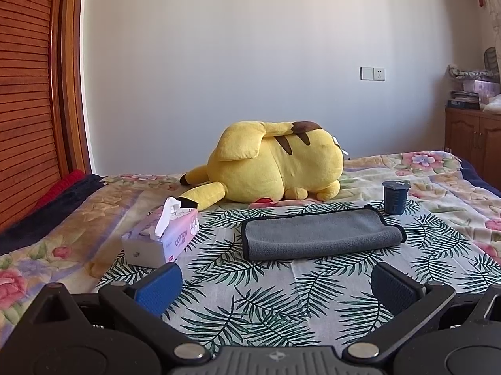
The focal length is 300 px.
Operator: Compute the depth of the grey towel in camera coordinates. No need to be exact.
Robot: It's 55 centimeters away.
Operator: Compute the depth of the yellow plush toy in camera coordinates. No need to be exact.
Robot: It's 78 centimeters away.
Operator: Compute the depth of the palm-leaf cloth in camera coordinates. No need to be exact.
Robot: It's 38 centimeters away.
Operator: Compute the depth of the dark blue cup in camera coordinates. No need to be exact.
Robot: It's 63 centimeters away.
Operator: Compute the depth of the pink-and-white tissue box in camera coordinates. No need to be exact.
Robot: It's 45 centimeters away.
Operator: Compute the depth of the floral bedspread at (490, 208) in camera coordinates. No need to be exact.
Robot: It's 69 centimeters away.
